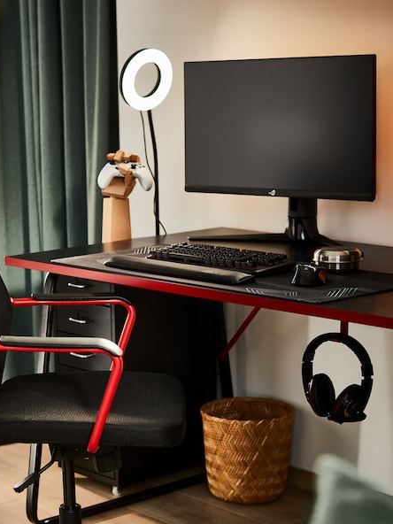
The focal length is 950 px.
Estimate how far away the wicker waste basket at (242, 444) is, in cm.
273.0
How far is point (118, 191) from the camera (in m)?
2.92
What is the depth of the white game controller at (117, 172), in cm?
288.7
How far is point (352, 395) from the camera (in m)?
2.32
